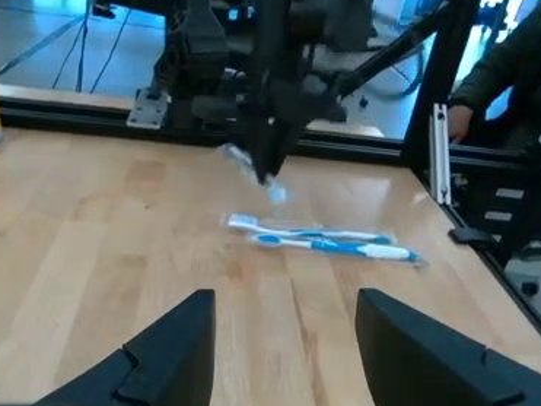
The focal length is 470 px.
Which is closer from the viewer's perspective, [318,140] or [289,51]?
[289,51]

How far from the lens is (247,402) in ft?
1.074

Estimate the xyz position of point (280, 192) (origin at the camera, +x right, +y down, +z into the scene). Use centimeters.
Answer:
(1.2, -1.4, 61.2)

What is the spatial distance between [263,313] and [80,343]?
15.3 centimetres

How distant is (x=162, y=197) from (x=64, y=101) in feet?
1.105

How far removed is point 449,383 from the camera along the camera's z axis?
0.068 m

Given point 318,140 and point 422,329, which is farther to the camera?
point 318,140

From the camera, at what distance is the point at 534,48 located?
4.141ft

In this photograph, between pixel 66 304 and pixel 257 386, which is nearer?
pixel 257 386

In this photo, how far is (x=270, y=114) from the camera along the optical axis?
1.689ft

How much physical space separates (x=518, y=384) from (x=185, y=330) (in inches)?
2.00

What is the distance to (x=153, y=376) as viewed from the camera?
6.4 centimetres

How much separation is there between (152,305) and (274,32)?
0.982 feet

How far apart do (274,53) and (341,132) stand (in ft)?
1.163

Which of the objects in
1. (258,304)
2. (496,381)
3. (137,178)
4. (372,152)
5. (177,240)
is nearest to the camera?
(496,381)

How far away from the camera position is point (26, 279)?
1.305 feet

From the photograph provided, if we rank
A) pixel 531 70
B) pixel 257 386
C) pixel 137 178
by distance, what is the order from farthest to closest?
pixel 531 70, pixel 137 178, pixel 257 386

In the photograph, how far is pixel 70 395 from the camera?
0.191 feet

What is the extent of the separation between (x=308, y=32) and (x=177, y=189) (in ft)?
0.790

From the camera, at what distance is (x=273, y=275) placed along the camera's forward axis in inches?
18.15

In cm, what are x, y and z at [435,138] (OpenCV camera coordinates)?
(23.6, -9.3, 70.1)

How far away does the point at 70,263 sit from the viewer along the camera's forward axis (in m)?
0.425

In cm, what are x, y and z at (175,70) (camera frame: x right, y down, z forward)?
(-13.6, -18.7, 66.9)
